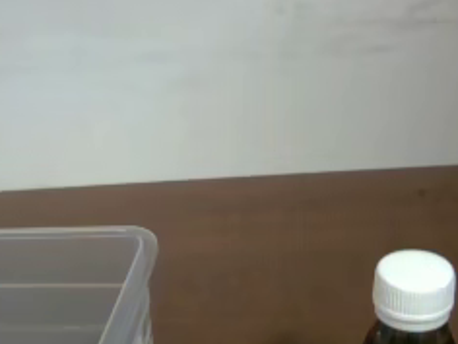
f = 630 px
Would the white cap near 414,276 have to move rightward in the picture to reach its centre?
No
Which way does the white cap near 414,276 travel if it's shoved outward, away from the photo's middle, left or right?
Right
